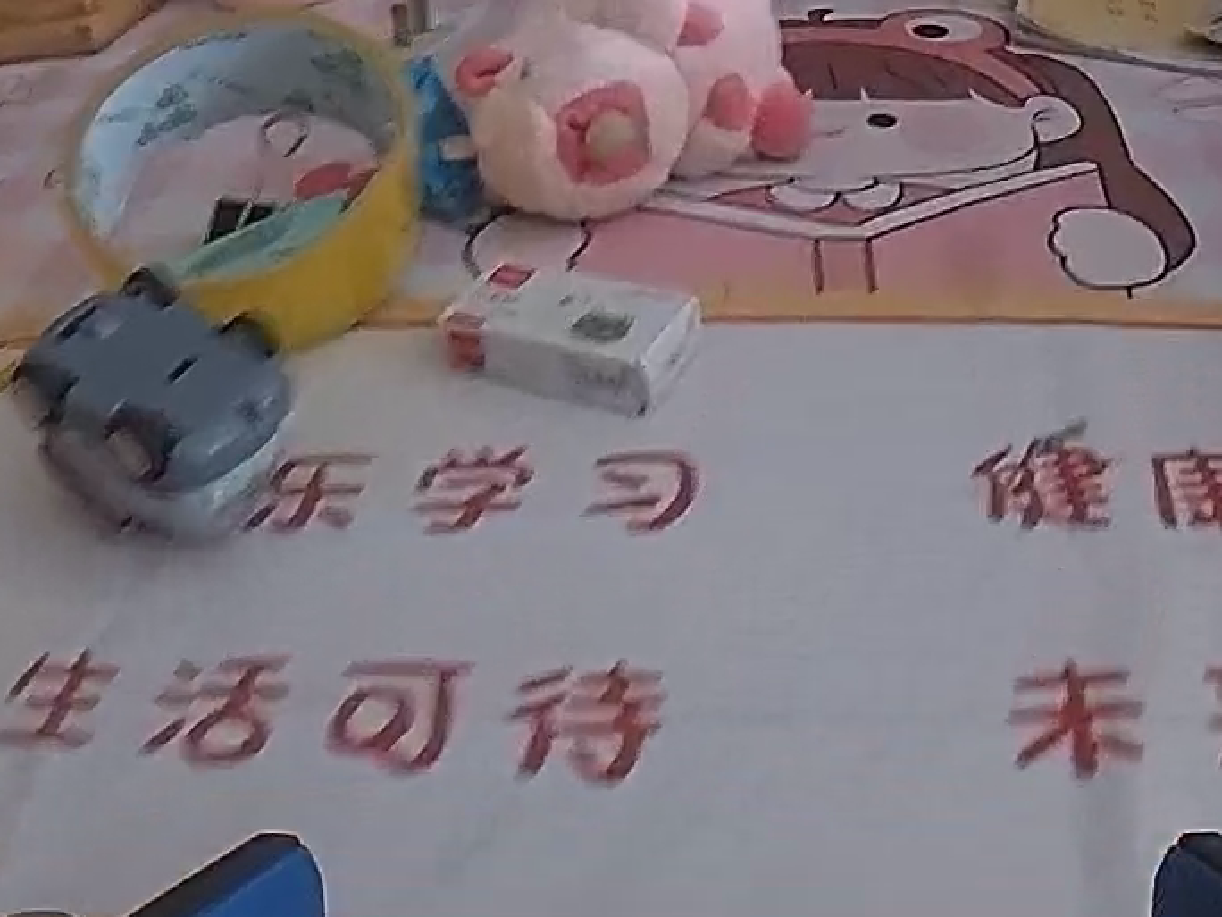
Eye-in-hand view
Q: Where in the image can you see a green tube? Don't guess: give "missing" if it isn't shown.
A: missing
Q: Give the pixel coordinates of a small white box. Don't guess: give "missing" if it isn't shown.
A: (x=570, y=349)
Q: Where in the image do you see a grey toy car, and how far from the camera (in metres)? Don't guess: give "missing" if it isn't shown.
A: (x=156, y=412), 0.25 metres
